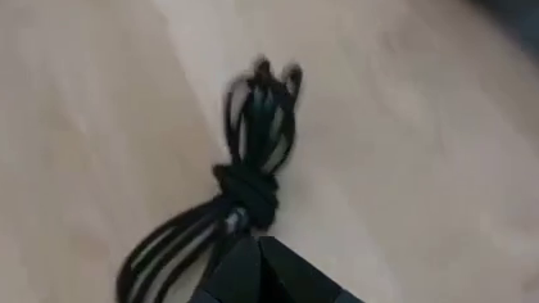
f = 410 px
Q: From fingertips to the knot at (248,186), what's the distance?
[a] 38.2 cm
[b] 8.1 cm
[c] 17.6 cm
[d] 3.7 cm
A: [b] 8.1 cm
